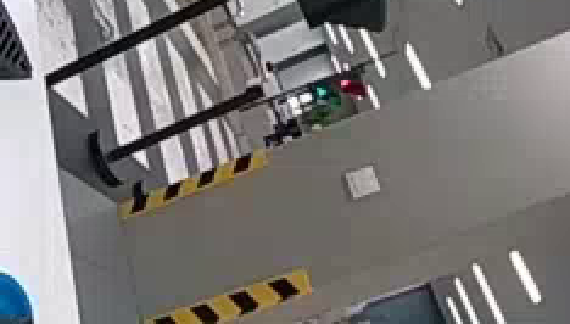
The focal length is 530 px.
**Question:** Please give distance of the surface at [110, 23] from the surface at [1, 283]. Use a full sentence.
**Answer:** Measured point to point, the surface at [110, 23] and the surface at [1, 283] are 147.5 inches apart.

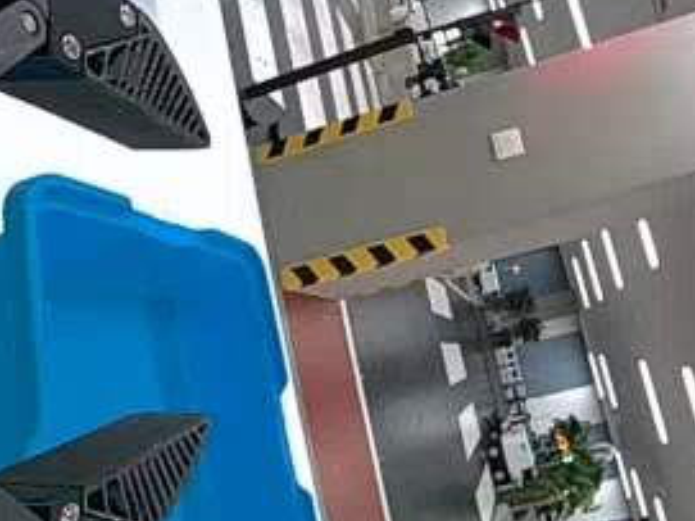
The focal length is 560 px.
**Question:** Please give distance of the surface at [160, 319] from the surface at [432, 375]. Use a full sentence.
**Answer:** Measured point to point, the surface at [160, 319] and the surface at [432, 375] are 221.7 inches apart.

